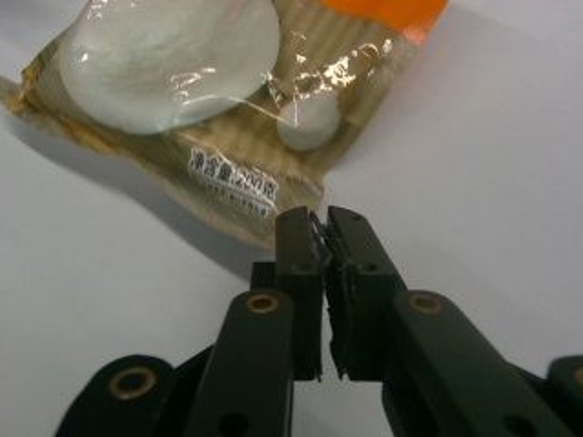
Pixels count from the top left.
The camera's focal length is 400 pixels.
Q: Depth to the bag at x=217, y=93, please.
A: approximately 14.2 cm
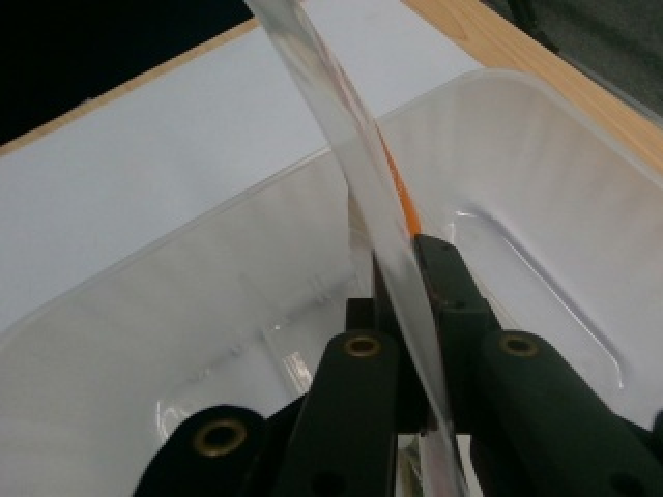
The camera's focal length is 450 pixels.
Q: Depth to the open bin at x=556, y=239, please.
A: approximately 21.0 cm
